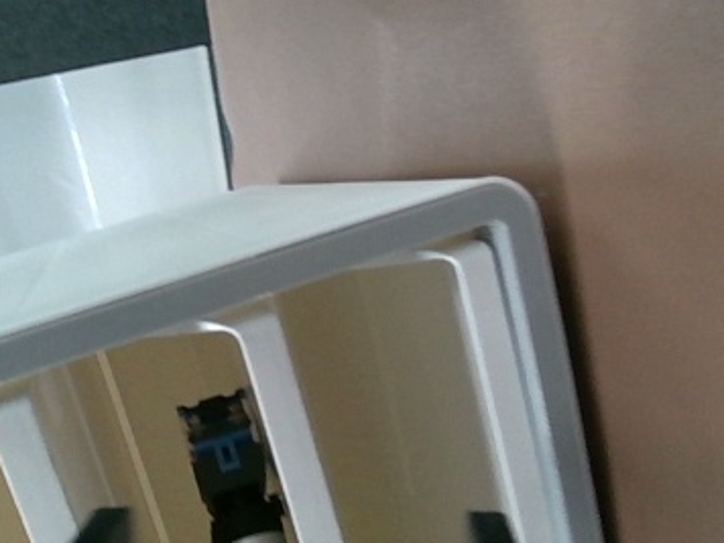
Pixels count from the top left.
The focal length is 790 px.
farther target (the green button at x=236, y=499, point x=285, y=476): The green button at x=236, y=499
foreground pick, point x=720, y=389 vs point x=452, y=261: Point x=720, y=389
